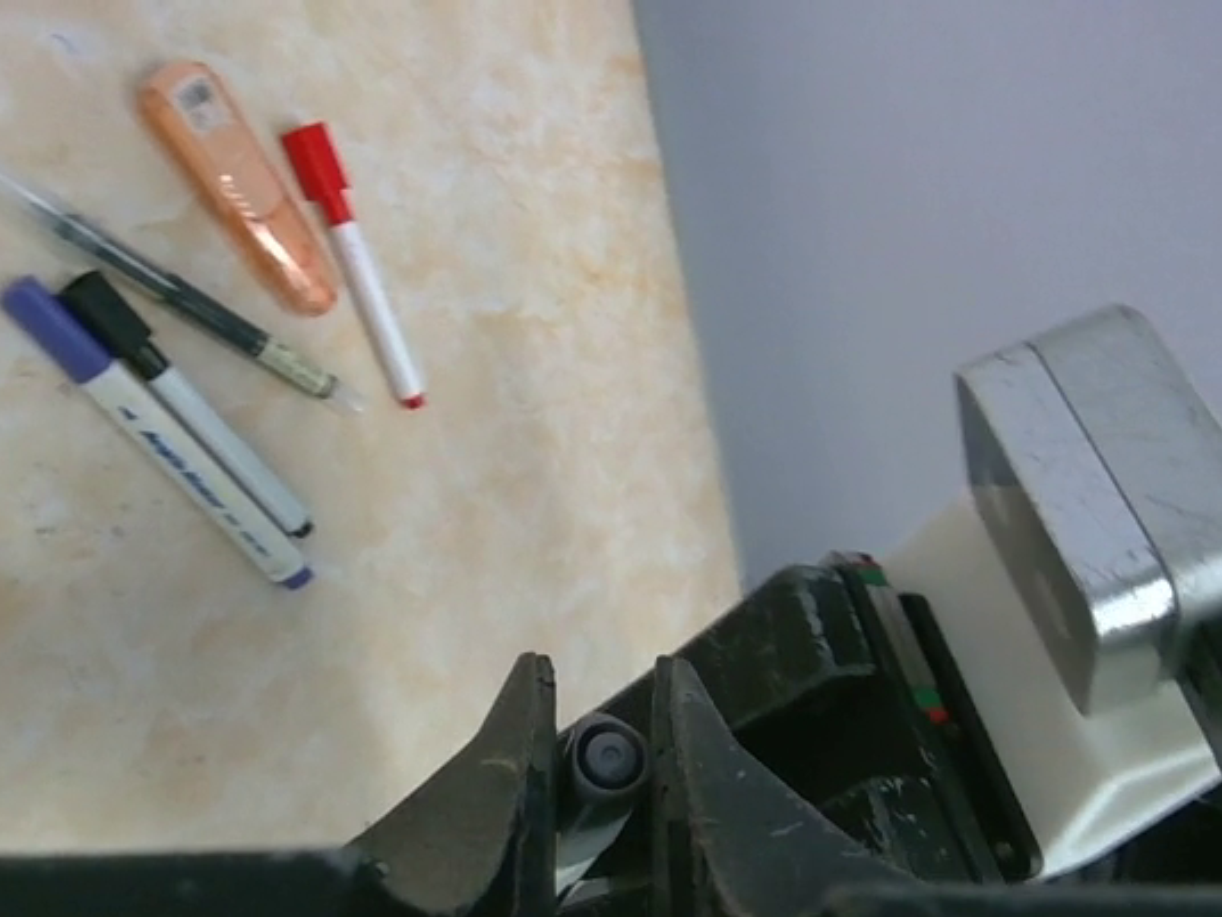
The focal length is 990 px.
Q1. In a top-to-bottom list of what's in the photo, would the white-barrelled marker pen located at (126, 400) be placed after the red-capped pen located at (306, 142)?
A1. Yes

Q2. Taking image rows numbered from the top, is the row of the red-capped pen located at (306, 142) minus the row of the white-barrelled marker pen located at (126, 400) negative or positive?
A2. Negative

